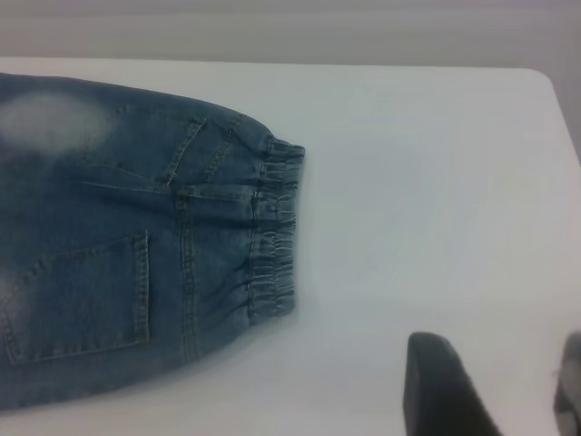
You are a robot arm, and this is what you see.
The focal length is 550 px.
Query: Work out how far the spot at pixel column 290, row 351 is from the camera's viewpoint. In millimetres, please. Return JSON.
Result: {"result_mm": 462}
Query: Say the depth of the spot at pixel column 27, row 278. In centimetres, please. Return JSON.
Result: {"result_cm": 51.9}
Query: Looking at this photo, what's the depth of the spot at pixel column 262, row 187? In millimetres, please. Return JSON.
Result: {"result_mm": 571}
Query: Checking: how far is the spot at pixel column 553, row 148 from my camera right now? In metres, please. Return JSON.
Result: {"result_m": 0.603}
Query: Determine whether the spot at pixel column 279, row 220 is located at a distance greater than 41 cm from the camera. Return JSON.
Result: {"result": true}
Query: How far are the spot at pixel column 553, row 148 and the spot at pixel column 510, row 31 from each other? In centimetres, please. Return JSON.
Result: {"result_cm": 19.0}
